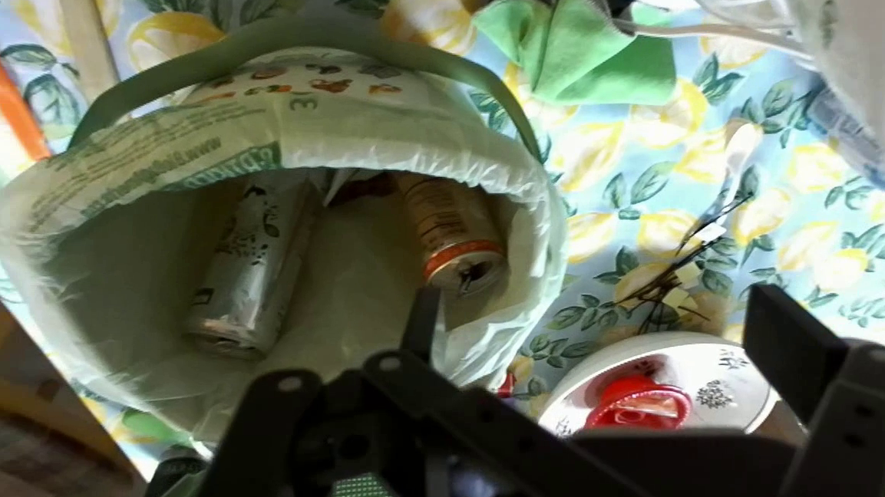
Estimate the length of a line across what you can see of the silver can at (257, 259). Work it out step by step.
Physical size ≈ 5.4 cm
Edge pixels: (217, 245), (297, 273)
Size in the image = √((297 - 217)² + (273 - 245)²) = 85 px
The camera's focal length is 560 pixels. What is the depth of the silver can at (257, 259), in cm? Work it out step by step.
Depth = focal length · physical size / size in the image = 560 · 5.4 / 85 = 35.6 cm
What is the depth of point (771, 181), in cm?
59.8
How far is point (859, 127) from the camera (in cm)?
49.2
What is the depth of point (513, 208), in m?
0.333
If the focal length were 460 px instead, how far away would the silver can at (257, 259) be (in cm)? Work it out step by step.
Depth = focal length · physical size / size in the image = 460 · 5.4 / 85 = 29.2 cm
